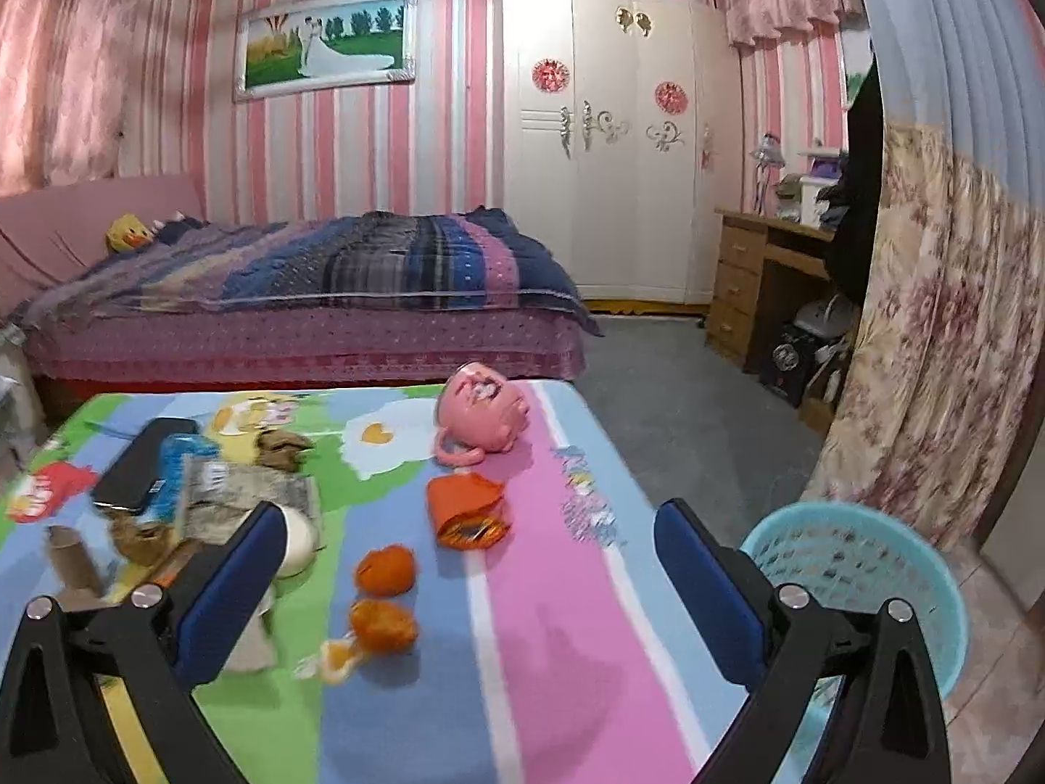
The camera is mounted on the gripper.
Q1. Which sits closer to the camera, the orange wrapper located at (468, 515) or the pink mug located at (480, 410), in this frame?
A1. The orange wrapper

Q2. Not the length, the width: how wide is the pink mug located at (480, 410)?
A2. 86 mm

